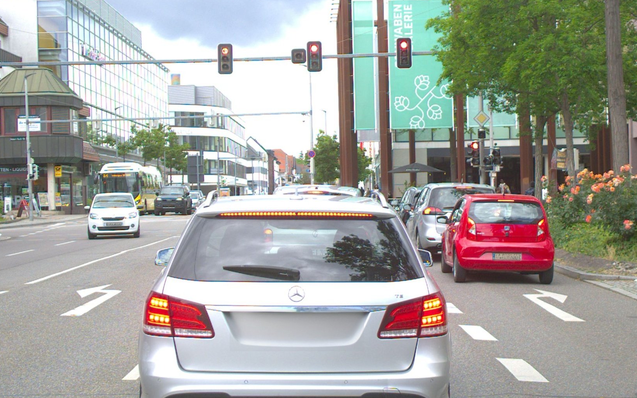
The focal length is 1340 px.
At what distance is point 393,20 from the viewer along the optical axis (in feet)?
248

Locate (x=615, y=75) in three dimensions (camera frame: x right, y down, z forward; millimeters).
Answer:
(7371, -3054, 33081)

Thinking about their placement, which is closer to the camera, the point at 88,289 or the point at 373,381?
the point at 373,381

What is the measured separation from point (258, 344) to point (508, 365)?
5.05 meters

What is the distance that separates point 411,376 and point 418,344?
32 centimetres

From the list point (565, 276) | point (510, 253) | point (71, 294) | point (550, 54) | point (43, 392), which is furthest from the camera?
point (550, 54)

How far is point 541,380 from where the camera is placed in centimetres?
1073

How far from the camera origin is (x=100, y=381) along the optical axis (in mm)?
10465

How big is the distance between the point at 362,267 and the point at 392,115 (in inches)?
2711

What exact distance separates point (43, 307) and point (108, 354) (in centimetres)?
475

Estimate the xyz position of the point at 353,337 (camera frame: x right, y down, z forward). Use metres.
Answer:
(0.18, 0.71, 6.91)

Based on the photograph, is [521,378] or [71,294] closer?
[521,378]

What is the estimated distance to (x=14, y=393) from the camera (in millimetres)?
9910

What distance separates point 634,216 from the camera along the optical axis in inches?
1009

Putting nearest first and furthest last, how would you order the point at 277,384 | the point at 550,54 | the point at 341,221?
the point at 277,384 → the point at 341,221 → the point at 550,54

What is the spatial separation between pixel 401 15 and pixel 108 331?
63314 mm

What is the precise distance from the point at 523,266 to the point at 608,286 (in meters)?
1.39

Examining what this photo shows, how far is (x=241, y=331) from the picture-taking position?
7.02 m

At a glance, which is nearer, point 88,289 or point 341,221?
point 341,221

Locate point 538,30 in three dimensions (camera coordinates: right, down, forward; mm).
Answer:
(6395, -4870, 38822)

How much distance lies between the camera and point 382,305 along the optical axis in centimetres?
706

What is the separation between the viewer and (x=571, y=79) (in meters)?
31.6

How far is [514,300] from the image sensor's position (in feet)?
60.1
